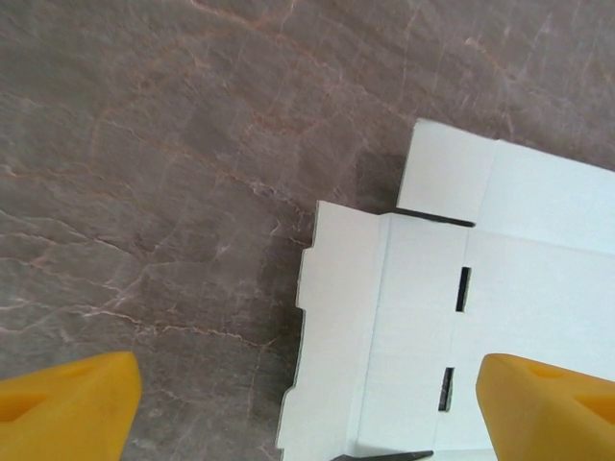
Q: distance camera the point at column 141, row 414
A: About 132 mm
Q: distance camera the point at column 434, row 282
A: About 167 mm
Q: distance camera the point at column 34, row 203
A: About 125 mm
Q: distance camera the point at column 111, row 62
A: About 134 mm
Q: distance camera the point at column 173, row 188
A: About 139 mm
Q: distance camera the point at column 553, row 402
A: About 67 mm
Q: From where this photo was taken, how far away is the point at column 417, row 440?
A: About 165 mm
Q: Taking depth into account, what's the distance between the point at column 553, row 402 and the point at column 141, row 414?
A: About 125 mm
